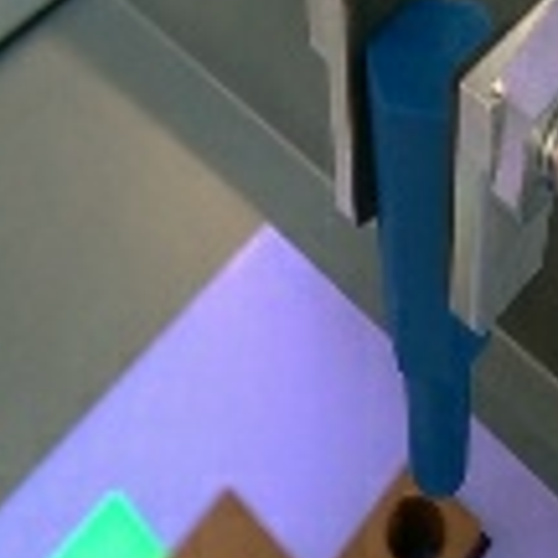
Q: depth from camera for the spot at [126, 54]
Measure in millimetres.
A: 475
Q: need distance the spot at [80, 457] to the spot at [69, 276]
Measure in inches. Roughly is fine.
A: 5
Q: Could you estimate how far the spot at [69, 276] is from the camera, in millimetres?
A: 403
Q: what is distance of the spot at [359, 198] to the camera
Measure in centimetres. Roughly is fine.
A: 15
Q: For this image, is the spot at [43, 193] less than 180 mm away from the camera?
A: Nope
